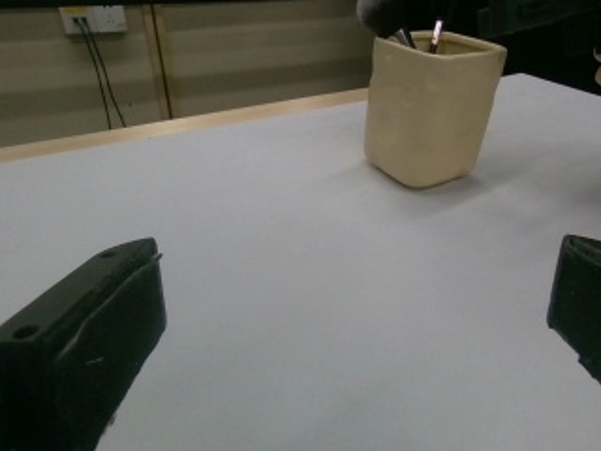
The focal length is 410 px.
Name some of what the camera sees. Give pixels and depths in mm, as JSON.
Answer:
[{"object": "cup", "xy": [429, 106], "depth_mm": 292}]

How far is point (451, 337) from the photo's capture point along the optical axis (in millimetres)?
213

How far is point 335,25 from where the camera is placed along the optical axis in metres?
1.688

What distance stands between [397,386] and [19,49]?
4.677 feet

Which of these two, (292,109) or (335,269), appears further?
(292,109)

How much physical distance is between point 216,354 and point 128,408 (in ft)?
0.145

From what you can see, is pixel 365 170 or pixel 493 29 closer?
pixel 493 29

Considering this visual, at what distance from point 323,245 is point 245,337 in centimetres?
9.0

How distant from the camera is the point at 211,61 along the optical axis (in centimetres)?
150.5

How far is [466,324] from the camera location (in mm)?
220

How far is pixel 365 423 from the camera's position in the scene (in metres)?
0.175

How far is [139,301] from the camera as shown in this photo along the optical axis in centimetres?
8.2

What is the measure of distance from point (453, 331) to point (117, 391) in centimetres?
18.5

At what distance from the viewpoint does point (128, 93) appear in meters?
1.397

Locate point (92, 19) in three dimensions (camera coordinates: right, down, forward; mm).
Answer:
(-616, -612, 1229)

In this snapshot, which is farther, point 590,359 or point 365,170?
point 365,170

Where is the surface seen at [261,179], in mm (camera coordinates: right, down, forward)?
(-32, -39, 349)

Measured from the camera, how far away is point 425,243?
0.280m
